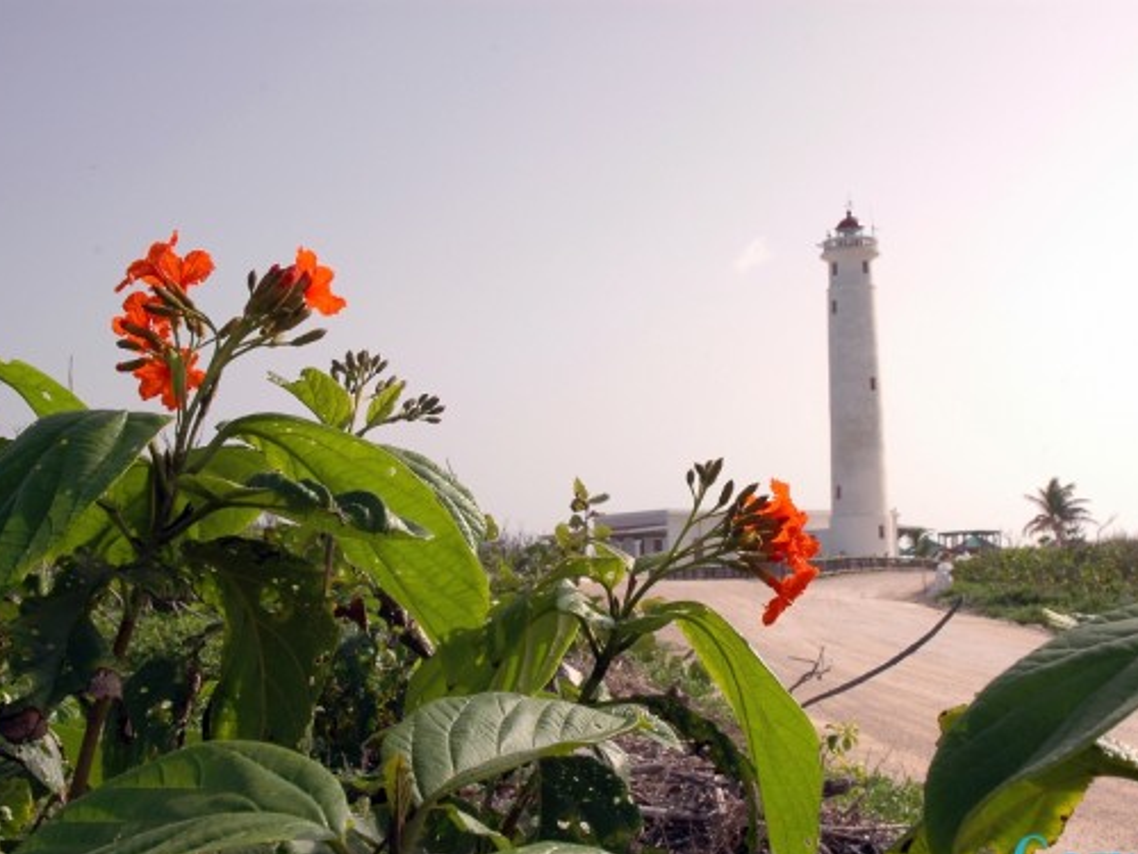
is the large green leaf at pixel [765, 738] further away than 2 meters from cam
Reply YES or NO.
NO.
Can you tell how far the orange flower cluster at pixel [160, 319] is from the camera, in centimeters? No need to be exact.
99 centimeters.
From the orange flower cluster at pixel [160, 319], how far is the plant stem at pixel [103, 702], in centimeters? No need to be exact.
My estimate is 20 centimeters.
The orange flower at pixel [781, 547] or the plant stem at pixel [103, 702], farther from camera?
That would be the orange flower.
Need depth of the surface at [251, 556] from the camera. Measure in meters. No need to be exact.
Roughly 0.93 meters from the viewpoint.
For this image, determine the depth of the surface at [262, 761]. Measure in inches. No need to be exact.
Looks like 28 inches.
